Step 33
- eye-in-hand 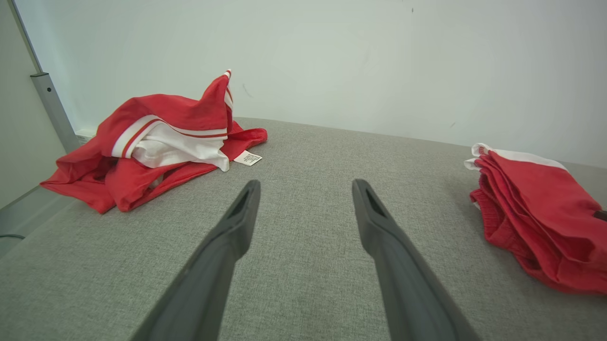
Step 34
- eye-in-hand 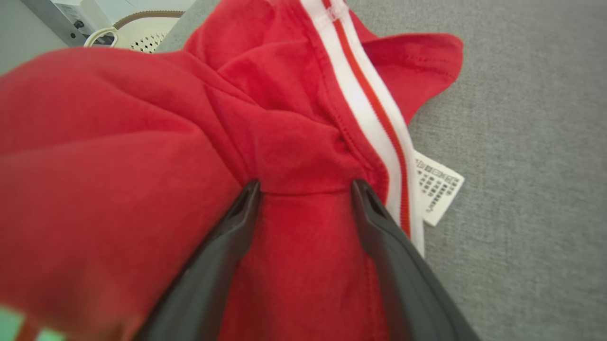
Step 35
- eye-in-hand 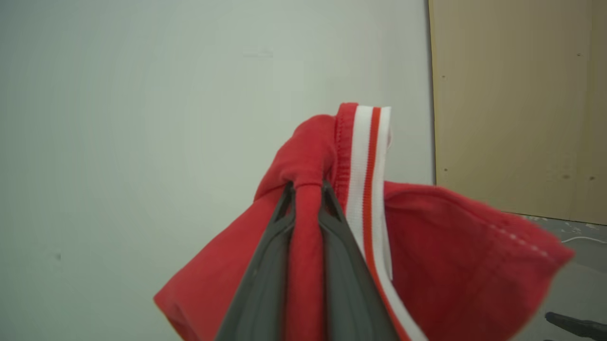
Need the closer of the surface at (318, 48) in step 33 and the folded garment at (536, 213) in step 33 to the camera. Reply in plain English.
Measured from the camera, the closer of the surface at (318, 48) in step 33 and the folded garment at (536, 213) in step 33 is the folded garment at (536, 213) in step 33.
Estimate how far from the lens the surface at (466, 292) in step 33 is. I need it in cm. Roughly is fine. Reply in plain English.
The distance between the lens and the surface at (466, 292) in step 33 is 18 cm.
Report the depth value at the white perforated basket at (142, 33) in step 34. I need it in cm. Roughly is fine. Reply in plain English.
The distance between the lens and the white perforated basket at (142, 33) in step 34 is 48 cm.
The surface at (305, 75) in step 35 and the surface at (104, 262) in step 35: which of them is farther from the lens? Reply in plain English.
Between the surface at (305, 75) in step 35 and the surface at (104, 262) in step 35, the more distant from the lens is the surface at (305, 75) in step 35.
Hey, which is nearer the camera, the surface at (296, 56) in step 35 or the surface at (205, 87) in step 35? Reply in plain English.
Between the surface at (296, 56) in step 35 and the surface at (205, 87) in step 35, the one that comes first in depth is the surface at (205, 87) in step 35.
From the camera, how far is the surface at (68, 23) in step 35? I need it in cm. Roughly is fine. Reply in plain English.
The camera is separated from the surface at (68, 23) in step 35 by 35 cm.
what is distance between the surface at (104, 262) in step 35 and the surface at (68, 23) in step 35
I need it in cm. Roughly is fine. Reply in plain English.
The surface at (68, 23) in step 35 lies at a distance from the surface at (104, 262) in step 35 of about 39 cm.
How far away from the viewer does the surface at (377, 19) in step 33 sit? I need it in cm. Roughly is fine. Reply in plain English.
The distance between the camera and the surface at (377, 19) in step 33 comes out to 50 cm.
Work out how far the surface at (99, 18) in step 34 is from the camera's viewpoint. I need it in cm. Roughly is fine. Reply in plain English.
The z-distance from the camera to the surface at (99, 18) in step 34 is 45 cm.
